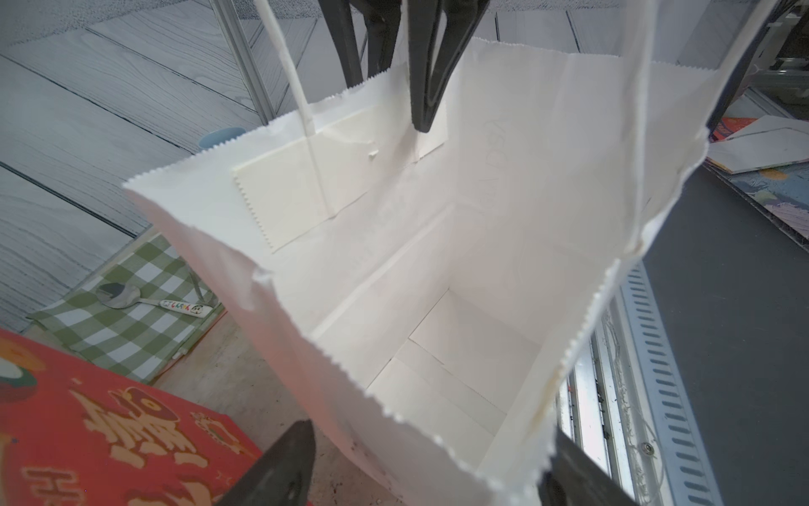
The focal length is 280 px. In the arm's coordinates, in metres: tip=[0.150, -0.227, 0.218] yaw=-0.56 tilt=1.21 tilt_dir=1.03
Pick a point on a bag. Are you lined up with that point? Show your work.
Bag: pixel (414, 266)
Where the gripper would land if lowered vertically: (431, 502)
Gap right in the picture ≈ -0.006 m
Gap up in the picture ≈ 0.152 m
Picture right, in the arm's axes = (cos(yaw), sin(yaw)) = (cos(-0.56), sin(-0.56)) = (0.847, -0.531)
Picture up, in the arm's axes = (-sin(yaw), cos(yaw)) = (0.531, 0.847)
Move = gap right * picture right + gap up * picture up = -0.006 * (0.847, -0.531) + 0.152 * (0.531, 0.847) = (0.076, 0.132) m
Goal = tip + move = (0.150, -0.227) + (0.076, 0.132) = (0.226, -0.095) m
Distance to move = sqrt(0.076^2 + 0.132^2) = 0.152 m
Lined up (within 0.02 m)? 0.152 >= 0.02, so no
